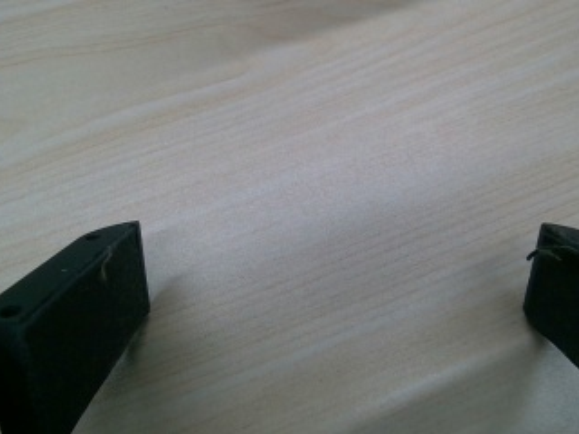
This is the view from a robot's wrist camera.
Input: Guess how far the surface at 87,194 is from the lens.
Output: ~11.2 centimeters.
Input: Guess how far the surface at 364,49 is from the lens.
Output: ~13.4 centimeters.
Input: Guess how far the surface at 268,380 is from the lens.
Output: ~8.9 centimeters.
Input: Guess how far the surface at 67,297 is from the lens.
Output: ~6.2 centimeters.
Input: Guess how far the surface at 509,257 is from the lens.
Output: ~10.0 centimeters.
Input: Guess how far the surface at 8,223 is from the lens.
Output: ~10.9 centimeters.
